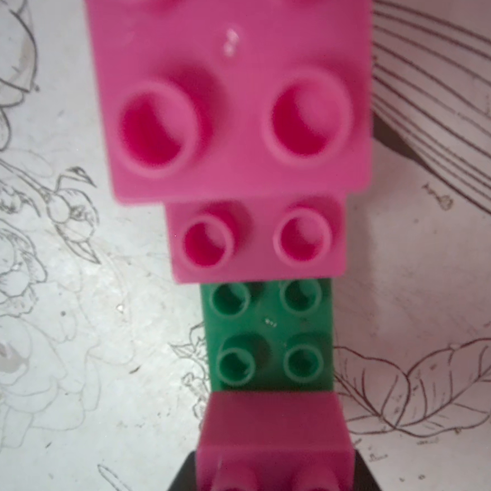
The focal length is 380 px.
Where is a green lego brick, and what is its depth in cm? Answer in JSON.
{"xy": [268, 322], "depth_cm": 9.0}
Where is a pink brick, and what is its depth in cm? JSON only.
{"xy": [276, 457], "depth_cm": 7.5}
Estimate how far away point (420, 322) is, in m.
0.111
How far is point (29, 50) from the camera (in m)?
0.095
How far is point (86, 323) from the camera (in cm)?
11.3
